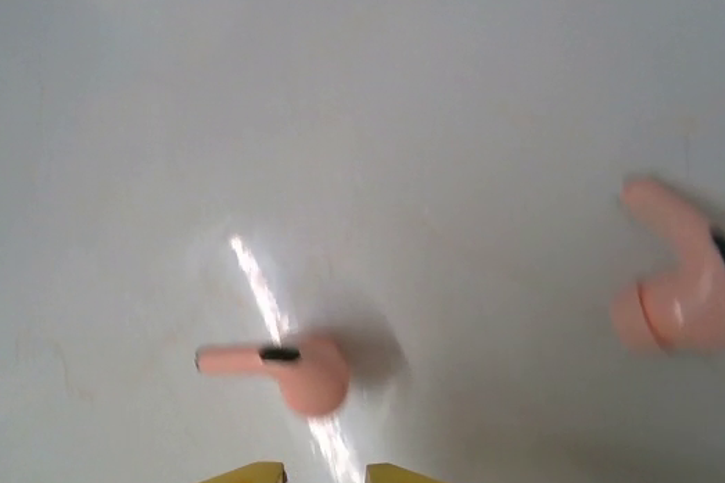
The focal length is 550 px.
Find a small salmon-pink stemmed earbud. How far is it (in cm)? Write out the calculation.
Position in the image: (703, 306)
Endpoints: (686, 348), (690, 203)
Apparent span = sqrt((690 - 686)^2 + (348 - 203)^2) = 145 px
Physical span ≈ 2.4 cm
Distance from the camera = focal length * physical span / apparent span = 550 * 2.4 / 145 = 9.1 cm
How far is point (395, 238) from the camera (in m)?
0.120
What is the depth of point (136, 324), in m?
0.151
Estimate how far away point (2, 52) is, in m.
0.172
